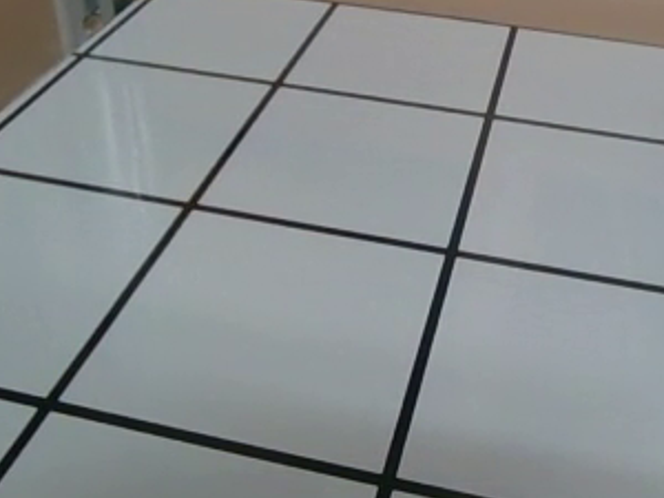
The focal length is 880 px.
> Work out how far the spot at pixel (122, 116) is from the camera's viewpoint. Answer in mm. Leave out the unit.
383
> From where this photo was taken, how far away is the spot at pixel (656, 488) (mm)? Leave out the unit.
232
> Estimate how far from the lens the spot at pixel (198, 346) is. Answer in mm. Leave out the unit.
276
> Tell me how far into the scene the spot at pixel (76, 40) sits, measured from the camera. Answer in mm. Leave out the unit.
508
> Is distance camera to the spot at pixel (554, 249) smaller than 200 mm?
no
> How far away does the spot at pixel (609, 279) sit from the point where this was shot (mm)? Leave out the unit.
298
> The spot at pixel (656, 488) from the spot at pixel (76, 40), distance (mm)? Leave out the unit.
406
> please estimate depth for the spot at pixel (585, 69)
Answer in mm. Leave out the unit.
420
